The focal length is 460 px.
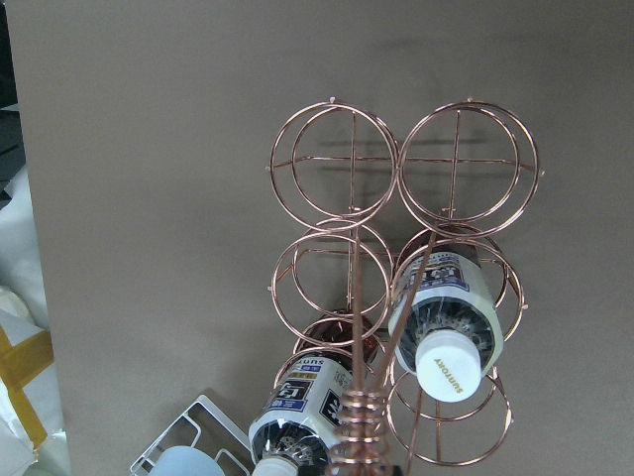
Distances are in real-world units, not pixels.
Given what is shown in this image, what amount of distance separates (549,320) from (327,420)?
0.245 m

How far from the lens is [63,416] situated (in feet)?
1.757

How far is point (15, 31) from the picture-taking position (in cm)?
45.6

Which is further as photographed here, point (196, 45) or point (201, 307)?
point (201, 307)

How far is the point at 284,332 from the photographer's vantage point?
470 millimetres

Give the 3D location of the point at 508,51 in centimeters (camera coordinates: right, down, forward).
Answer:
(16.1, -16.0, 38.7)

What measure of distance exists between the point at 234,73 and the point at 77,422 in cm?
43.2

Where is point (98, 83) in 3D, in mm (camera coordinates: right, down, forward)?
(-215, -154, 453)

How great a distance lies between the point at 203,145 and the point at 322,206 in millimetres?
130

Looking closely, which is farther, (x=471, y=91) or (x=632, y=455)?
(x=632, y=455)

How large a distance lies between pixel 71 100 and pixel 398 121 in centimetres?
32.4

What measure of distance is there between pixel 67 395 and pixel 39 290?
0.543ft

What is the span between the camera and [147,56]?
44.0cm

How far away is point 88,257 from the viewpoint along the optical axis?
491 mm

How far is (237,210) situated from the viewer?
1.491 ft

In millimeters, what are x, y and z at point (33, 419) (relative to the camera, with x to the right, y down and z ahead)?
(-342, 216, 552)

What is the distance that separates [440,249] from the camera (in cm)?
35.7

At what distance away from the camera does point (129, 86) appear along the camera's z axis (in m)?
0.448

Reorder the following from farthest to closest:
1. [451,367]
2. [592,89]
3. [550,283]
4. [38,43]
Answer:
[38,43], [550,283], [592,89], [451,367]

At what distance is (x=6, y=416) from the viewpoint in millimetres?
533

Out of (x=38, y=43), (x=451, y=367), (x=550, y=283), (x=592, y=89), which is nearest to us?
(x=451, y=367)

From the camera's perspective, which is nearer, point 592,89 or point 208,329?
point 592,89

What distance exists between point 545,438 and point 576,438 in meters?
0.028
